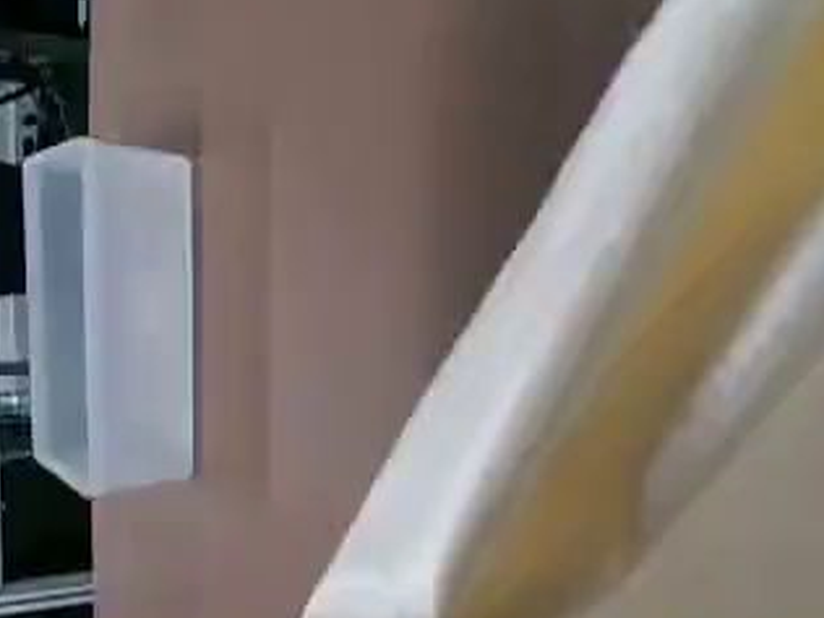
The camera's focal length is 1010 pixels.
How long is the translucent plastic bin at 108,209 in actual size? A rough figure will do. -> 30 centimeters
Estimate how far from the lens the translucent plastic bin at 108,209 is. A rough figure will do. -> 87 centimeters
